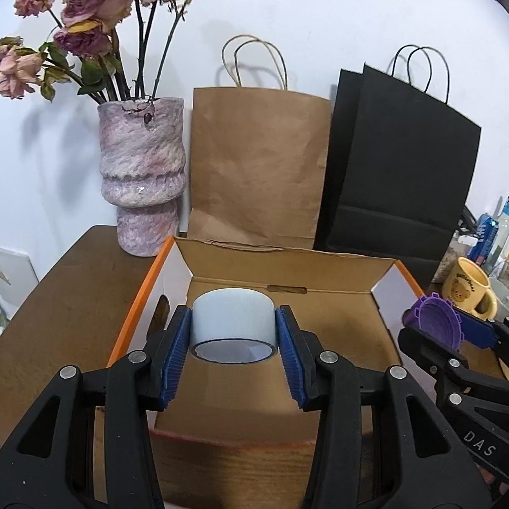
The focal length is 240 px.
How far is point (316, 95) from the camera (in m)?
0.310
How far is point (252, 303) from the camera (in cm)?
10.5
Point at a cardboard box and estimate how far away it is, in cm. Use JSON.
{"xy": [359, 299], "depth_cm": 32.2}
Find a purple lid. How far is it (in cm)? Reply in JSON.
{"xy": [435, 315], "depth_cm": 12.2}
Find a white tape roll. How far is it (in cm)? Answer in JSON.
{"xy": [233, 325], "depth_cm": 9.6}
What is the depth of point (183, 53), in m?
0.286
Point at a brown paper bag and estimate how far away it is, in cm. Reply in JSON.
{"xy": [259, 143], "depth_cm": 31.2}
